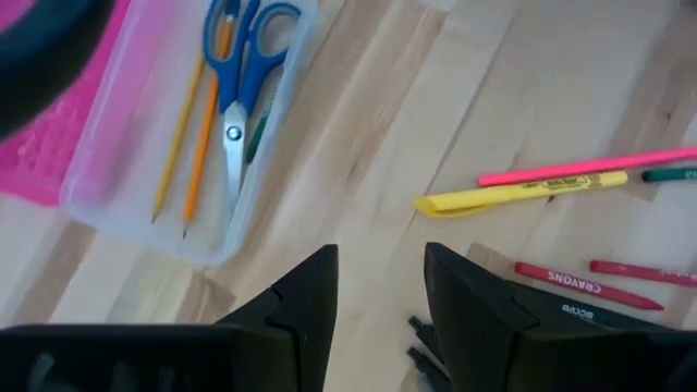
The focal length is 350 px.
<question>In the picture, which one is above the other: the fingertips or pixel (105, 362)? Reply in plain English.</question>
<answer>The fingertips appear above pixel (105, 362) in the picture.</answer>
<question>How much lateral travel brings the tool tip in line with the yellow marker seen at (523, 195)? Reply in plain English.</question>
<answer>The horizontal offset in the image from the tool tip to the yellow marker seen at (523, 195) is 10 cm to the right.</answer>
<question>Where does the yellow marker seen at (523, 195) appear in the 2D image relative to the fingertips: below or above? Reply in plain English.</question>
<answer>The yellow marker seen at (523, 195) appears above the fingertips in the 2D image.</answer>
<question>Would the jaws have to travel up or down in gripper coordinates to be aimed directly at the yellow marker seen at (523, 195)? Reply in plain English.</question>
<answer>In gripper coordinates, pointing straight at the yellow marker seen at (523, 195) requires the gripper to move down.</answer>
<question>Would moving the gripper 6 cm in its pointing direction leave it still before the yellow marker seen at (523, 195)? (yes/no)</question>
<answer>yes</answer>
